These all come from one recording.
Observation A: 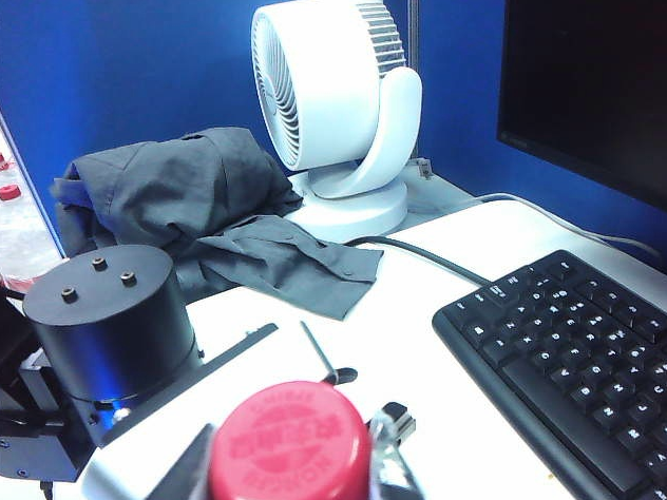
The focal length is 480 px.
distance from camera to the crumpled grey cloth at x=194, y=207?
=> About 50.7 cm.
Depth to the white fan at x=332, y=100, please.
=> About 52.8 cm.
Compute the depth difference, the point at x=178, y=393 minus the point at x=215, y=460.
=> About 5.8 cm.
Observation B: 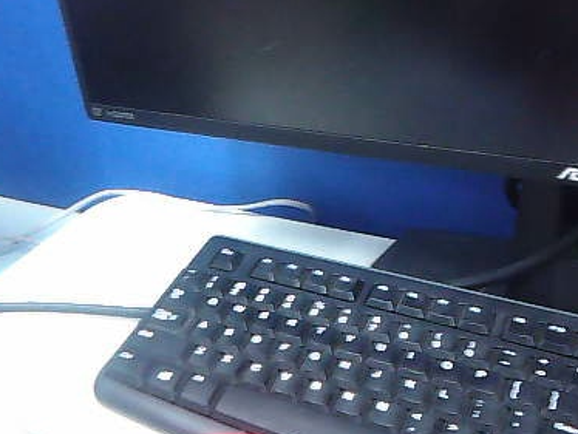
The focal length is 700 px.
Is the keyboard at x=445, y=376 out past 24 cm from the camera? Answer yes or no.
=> Yes.
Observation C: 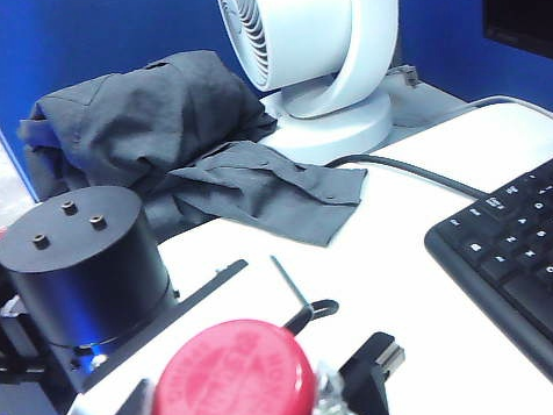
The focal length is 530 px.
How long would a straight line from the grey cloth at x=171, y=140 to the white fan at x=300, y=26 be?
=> About 17.7 cm.
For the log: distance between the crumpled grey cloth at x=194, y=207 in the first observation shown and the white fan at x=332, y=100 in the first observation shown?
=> About 18.9 cm.
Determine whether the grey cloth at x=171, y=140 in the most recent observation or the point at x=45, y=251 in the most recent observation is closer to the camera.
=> The point at x=45, y=251 in the most recent observation.
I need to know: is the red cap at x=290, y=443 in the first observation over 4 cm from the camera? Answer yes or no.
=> Yes.
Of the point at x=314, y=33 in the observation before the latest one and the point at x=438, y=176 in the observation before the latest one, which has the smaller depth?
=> The point at x=314, y=33 in the observation before the latest one.
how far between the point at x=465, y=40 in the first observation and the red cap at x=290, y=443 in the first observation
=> About 67.1 cm.
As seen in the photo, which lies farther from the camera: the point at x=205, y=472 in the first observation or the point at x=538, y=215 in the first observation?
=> The point at x=538, y=215 in the first observation.
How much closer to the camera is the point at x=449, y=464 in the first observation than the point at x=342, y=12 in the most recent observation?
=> 21.2 cm.
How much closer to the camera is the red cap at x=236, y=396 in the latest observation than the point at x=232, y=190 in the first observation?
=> 45.7 cm.
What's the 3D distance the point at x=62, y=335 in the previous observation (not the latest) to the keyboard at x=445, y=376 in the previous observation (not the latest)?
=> About 25.7 cm.
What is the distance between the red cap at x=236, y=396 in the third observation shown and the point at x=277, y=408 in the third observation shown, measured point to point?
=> About 0.7 cm.
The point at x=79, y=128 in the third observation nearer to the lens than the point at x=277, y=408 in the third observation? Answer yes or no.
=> No.
